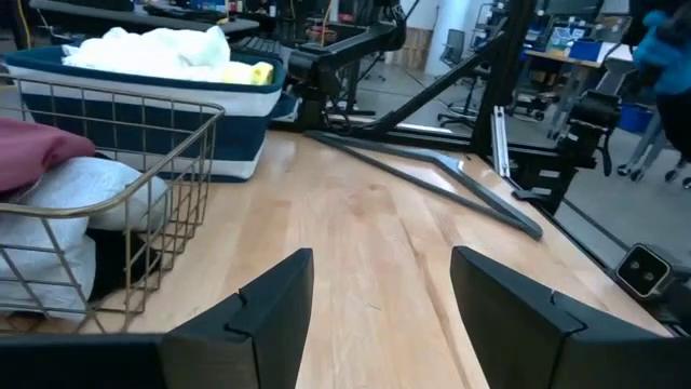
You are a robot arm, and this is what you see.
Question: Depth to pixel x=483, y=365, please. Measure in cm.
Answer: Along the camera's viewing axis, pixel x=483, y=365 is 8.7 centimeters out.

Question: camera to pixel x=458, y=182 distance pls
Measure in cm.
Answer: The estimated depth of pixel x=458, y=182 from the camera is 58.6 centimeters.

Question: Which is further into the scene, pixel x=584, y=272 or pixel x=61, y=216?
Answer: Of pixel x=584, y=272 and pixel x=61, y=216, the one sitting further away is pixel x=584, y=272.

